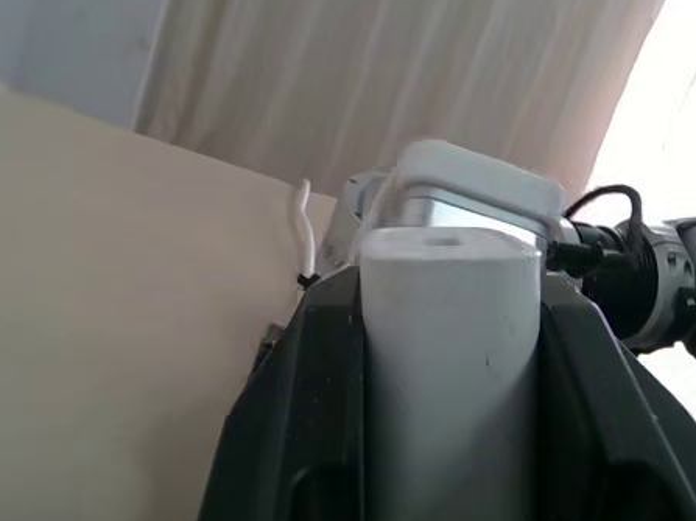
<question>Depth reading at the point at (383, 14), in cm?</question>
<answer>124.3 cm</answer>
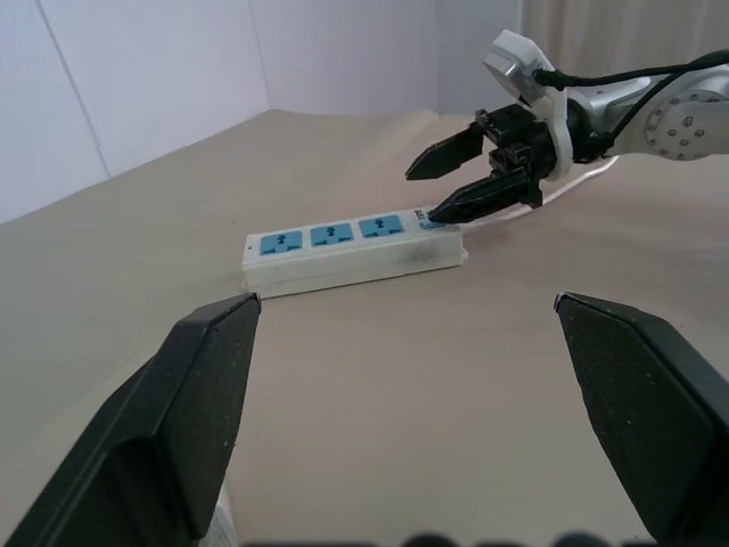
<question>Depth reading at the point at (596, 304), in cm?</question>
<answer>8.8 cm</answer>
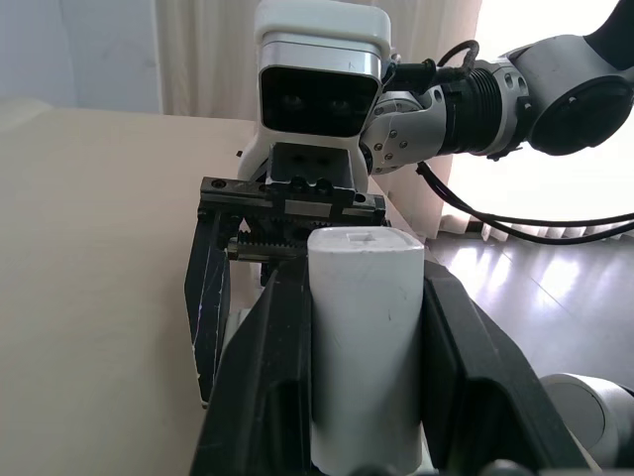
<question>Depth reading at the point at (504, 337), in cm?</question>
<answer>6.4 cm</answer>
